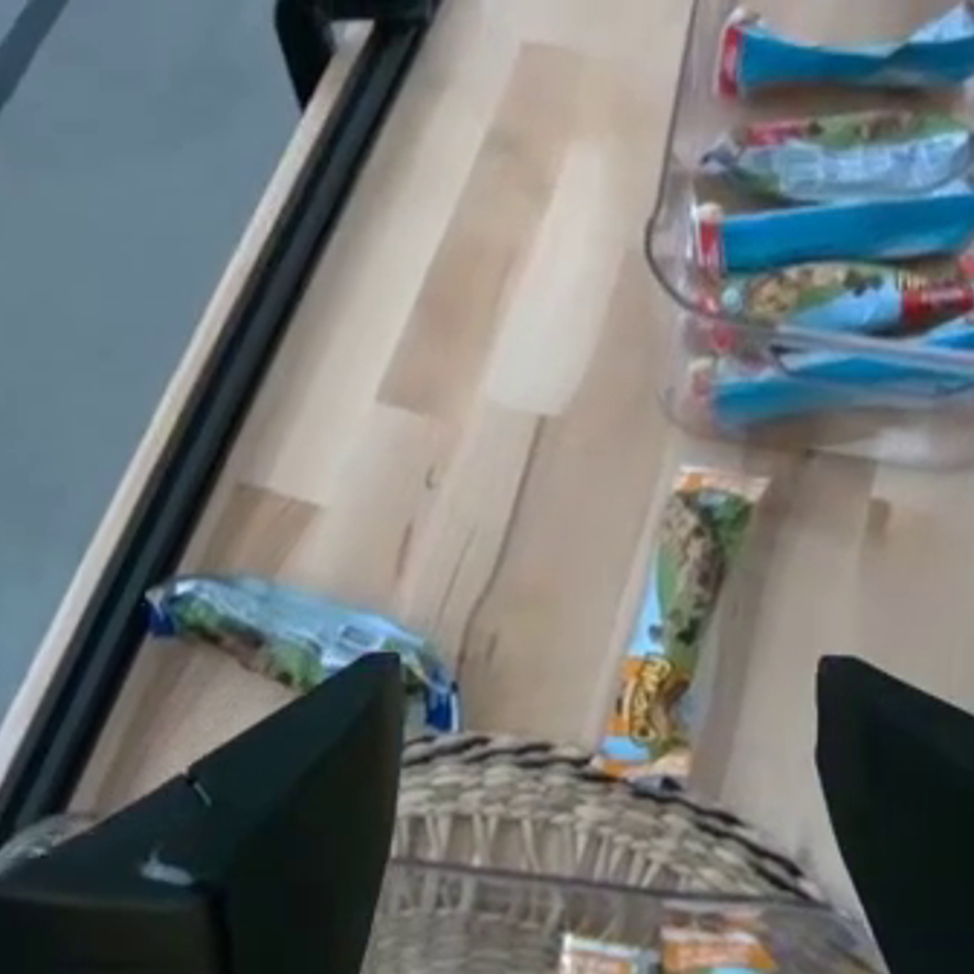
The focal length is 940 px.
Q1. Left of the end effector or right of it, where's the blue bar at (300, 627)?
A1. left

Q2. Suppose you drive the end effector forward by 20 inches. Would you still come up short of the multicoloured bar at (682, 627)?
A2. no

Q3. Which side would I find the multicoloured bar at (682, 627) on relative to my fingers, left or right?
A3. right

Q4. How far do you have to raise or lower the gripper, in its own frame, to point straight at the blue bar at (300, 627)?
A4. down 4.2 inches

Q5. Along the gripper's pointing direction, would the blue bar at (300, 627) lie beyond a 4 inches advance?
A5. yes

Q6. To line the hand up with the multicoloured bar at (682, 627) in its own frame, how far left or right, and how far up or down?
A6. right 1.9 inches; down 3.9 inches

